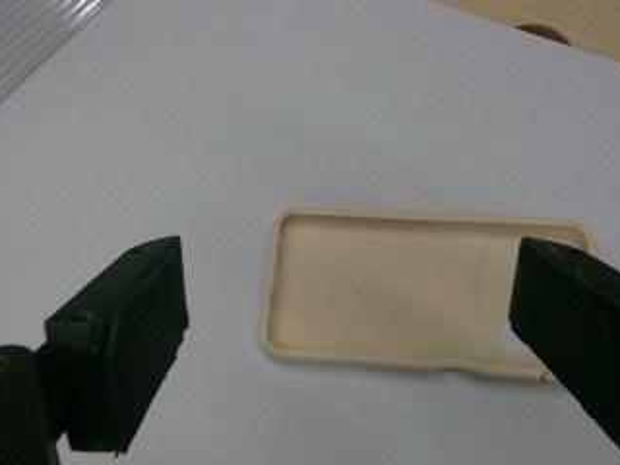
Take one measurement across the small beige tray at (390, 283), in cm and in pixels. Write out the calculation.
Physical span ≈ 8.1 cm
Edges: (422, 366), (435, 216)
Span in pixels = √((435 − 422)² + (366 − 216)²) = 151 px
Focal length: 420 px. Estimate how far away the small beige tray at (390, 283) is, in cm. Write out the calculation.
Depth = focal length × physical span / span in pixels = 420 × 8.1 / 151 = 22.5 cm
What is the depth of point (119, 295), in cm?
6.9
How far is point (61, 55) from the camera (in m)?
0.303
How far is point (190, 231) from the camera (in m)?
0.245
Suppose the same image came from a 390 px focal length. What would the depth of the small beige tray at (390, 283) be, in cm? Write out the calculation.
Depth = focal length × physical span / span in pixels = 390 × 8.1 / 151 = 20.9 cm
